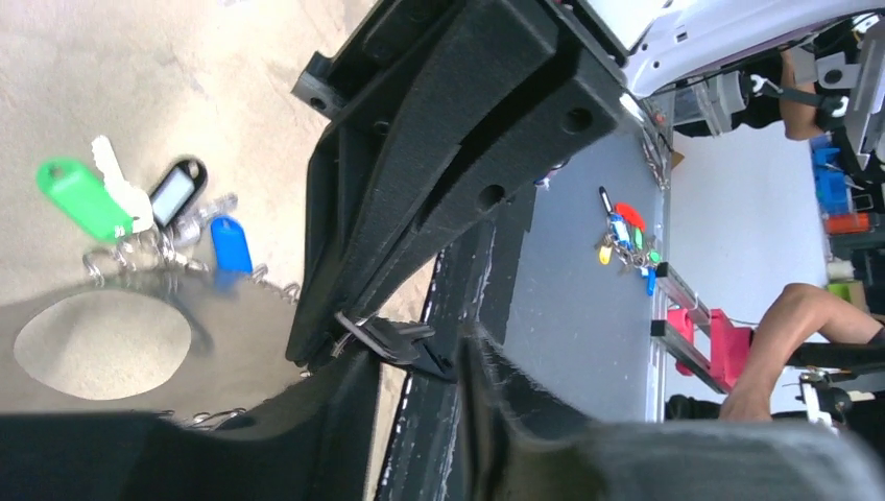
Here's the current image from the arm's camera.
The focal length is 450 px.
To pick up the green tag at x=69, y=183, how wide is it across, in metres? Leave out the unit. 0.023
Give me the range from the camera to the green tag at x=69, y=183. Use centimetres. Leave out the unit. 23.2
